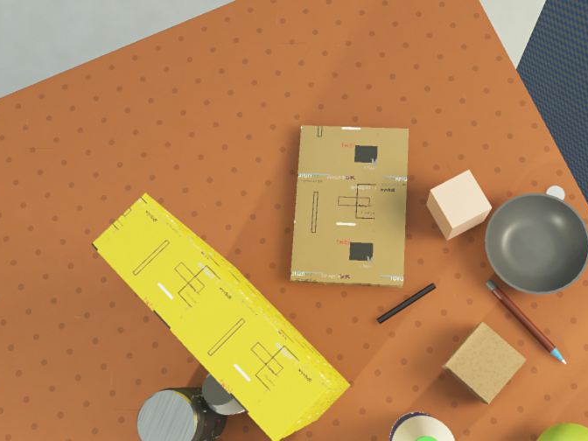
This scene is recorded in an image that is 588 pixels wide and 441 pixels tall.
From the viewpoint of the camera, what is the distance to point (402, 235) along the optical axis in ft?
2.668

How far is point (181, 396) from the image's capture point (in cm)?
68.4

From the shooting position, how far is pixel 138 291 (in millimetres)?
506

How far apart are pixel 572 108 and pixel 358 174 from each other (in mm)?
761

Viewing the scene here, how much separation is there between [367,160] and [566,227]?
241 millimetres

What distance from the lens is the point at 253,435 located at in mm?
797

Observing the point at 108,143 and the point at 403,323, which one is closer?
the point at 403,323

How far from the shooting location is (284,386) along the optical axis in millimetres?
479

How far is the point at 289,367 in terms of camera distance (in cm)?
48.2

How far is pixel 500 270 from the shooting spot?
0.784 metres

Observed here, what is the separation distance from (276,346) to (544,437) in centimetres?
38.2

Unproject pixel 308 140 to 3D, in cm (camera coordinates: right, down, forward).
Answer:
(1.8, -9.7, 85.3)

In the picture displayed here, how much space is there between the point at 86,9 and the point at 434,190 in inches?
55.37

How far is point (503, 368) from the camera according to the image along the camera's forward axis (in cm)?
74.1

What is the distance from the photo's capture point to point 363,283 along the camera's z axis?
2.691 feet

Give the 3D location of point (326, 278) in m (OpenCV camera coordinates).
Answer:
(0.038, 0.067, 0.812)

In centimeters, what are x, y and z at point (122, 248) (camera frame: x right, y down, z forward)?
(-12.3, 2.0, 51.5)

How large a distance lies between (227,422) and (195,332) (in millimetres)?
344

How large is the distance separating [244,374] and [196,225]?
0.399m
